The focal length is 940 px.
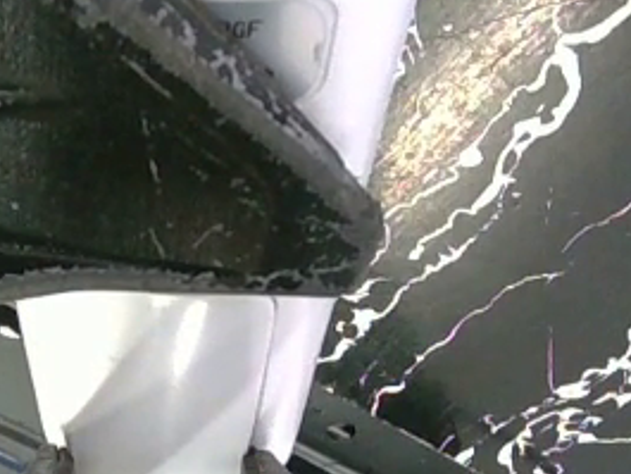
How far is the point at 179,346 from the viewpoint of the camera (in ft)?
0.414

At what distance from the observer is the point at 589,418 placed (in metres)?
0.376

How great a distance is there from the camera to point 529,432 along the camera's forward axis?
1.240ft

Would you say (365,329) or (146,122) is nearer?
(146,122)

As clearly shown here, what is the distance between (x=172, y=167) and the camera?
0.083 m

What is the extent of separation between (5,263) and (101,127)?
0.019m

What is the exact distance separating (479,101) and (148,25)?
0.237m

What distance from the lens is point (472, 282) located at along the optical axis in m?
0.335

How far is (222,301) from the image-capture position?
0.123 metres

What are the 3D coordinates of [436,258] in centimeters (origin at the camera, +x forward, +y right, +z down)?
(32.8, 4.0, 0.8)

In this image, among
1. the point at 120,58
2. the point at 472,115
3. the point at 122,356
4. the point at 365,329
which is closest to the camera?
the point at 120,58

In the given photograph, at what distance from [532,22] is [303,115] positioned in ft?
0.706

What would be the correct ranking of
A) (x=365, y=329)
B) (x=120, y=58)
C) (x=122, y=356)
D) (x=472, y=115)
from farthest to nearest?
1. (x=365, y=329)
2. (x=472, y=115)
3. (x=122, y=356)
4. (x=120, y=58)

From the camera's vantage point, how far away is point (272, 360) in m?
0.132

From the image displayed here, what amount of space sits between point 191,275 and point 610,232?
26.0 centimetres

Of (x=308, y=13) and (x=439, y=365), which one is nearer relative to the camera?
(x=308, y=13)

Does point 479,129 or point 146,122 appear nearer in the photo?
point 146,122

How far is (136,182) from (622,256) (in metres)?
0.277

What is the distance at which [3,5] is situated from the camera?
0.069 m

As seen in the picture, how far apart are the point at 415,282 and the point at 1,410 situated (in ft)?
0.545

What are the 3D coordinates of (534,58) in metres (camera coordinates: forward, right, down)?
(0.293, 0.063, -0.051)

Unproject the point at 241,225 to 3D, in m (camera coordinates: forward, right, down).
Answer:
(0.090, -0.007, -0.001)

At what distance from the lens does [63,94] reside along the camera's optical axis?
76 mm
